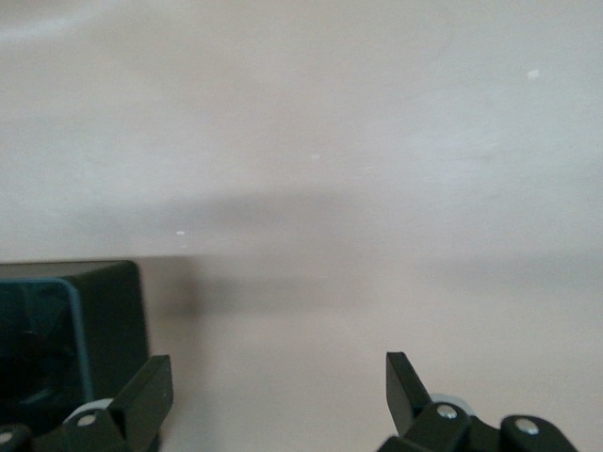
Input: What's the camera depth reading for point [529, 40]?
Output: around 29.8 centimeters
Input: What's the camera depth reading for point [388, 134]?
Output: around 32.3 centimeters
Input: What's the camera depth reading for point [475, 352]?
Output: around 34.1 centimeters
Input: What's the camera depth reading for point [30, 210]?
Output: around 38.0 centimeters
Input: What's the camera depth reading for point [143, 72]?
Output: around 34.4 centimeters
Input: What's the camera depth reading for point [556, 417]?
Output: around 33.9 centimeters
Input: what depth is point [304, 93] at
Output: around 32.7 centimeters
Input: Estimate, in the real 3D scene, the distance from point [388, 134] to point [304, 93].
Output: around 8.3 centimeters
